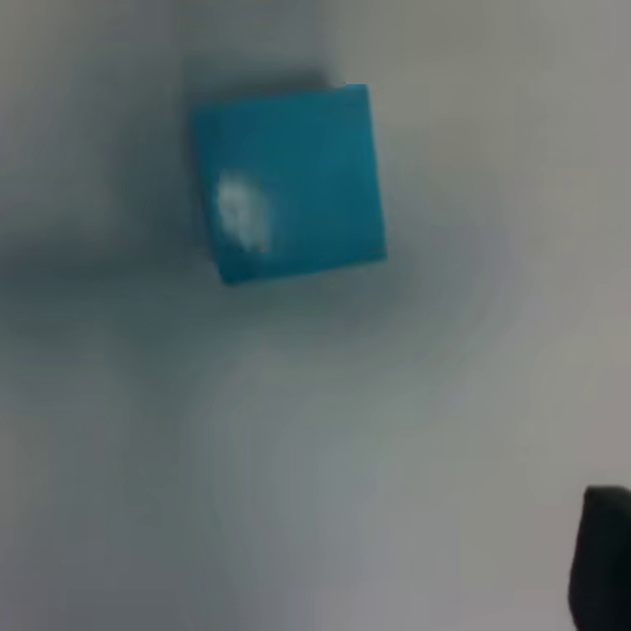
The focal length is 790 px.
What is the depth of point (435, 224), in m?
0.232
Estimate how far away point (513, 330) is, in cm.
24.0
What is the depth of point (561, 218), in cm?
23.7
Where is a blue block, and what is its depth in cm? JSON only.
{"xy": [285, 163], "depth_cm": 18.8}
